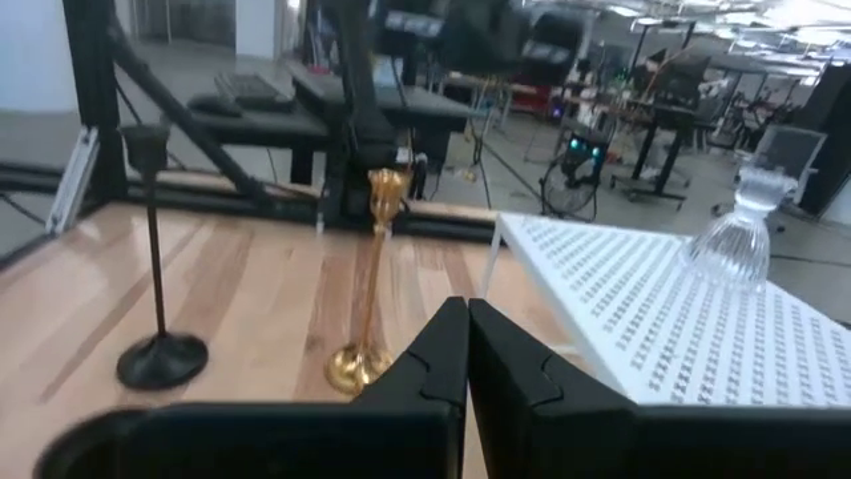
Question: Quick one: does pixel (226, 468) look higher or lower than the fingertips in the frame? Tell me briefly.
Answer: In the frame, pixel (226, 468) appears lower than the fingertips.

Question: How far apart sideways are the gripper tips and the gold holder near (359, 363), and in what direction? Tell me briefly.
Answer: Best guess: 0.073 m left.

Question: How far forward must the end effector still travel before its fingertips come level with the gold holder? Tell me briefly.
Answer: 0.238 m in the pointing direction.

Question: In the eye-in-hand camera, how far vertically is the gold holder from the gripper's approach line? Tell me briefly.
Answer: Approximately 0.189 m down.

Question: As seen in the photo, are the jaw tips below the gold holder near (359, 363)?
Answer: No.

